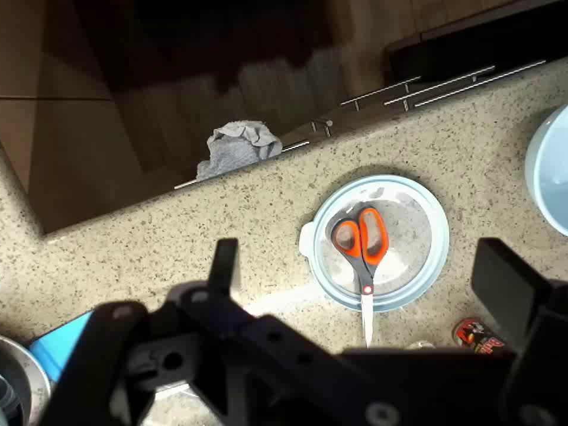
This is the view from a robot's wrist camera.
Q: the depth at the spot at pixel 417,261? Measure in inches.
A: Approx. 23.3in.
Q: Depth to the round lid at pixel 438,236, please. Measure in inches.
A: Approx. 22.8in.
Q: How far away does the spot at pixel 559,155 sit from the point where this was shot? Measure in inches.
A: Approx. 22.6in.
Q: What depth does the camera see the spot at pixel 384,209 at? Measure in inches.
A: Approx. 22.4in.
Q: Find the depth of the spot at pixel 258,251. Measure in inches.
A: Approx. 22.1in.
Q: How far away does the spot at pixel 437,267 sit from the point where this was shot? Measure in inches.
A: Approx. 23.1in.
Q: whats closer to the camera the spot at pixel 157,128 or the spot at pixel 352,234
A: The spot at pixel 352,234.
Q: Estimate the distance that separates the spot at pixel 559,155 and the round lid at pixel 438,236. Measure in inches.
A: Approx. 7.4in.
